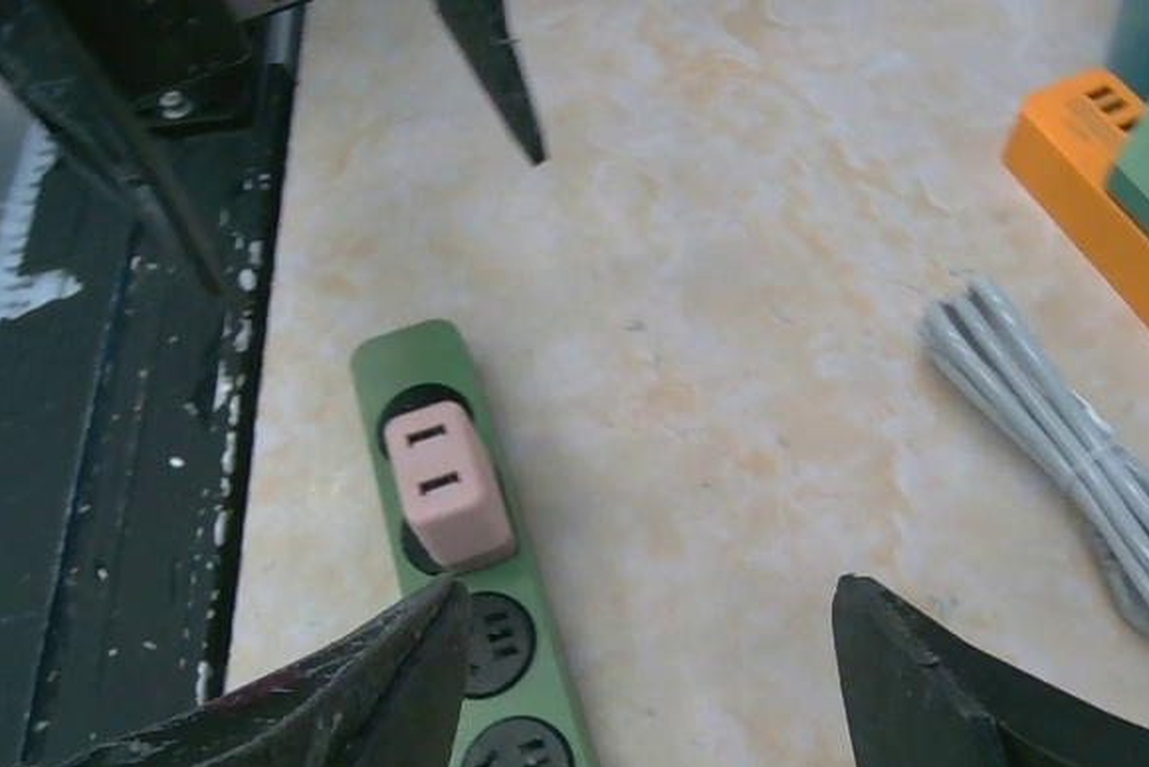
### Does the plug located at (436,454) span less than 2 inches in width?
yes

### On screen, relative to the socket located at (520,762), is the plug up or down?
up

